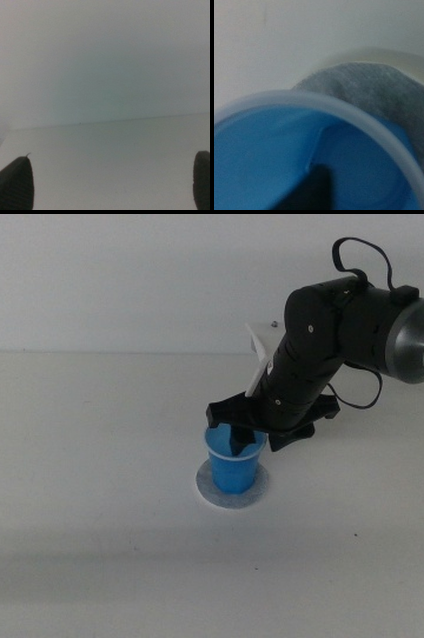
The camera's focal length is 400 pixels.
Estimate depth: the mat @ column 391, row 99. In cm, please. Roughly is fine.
16
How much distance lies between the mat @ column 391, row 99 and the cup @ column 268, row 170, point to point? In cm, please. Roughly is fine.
6
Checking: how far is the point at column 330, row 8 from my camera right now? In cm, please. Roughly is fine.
17
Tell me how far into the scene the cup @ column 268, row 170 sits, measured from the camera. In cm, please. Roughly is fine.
17
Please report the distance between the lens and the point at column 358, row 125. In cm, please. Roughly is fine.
16
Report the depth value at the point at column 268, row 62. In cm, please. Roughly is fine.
18
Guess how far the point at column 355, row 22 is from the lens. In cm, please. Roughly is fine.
17
